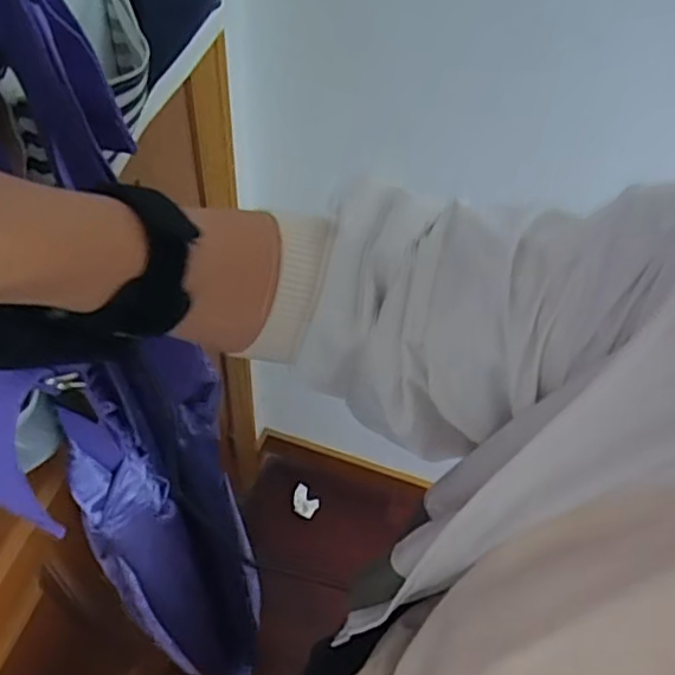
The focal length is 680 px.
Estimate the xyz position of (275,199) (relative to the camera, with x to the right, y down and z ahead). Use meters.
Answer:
(-0.143, -0.317, 1.558)

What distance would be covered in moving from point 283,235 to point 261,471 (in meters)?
1.333

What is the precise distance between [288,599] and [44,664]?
1.817ft

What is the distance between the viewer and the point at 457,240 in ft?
1.060

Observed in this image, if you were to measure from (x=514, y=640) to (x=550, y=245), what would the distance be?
169mm

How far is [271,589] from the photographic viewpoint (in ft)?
5.090

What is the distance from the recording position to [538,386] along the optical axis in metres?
0.308

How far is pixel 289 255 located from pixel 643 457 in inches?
7.14

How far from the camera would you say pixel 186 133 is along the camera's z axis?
31.48 inches

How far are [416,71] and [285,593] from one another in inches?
45.43

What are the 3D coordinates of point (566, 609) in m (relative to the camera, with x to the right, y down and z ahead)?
(0.088, 0.105, 0.261)

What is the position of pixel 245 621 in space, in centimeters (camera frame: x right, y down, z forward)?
(-12.7, 39.2, 93.7)

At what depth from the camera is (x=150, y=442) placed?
1.936 feet

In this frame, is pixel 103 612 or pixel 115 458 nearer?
pixel 115 458

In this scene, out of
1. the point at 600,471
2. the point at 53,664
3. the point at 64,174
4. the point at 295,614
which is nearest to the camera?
the point at 600,471

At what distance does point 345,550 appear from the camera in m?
1.633

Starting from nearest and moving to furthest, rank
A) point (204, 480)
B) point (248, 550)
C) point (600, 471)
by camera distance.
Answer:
point (600, 471) → point (204, 480) → point (248, 550)

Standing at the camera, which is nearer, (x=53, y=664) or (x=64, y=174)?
(x=64, y=174)

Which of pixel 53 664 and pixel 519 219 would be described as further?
pixel 53 664

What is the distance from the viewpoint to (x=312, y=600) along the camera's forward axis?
61.50 inches

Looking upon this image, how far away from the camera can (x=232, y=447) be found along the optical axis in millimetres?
1562

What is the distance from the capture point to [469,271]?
31.3cm

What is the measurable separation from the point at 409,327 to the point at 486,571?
126 millimetres
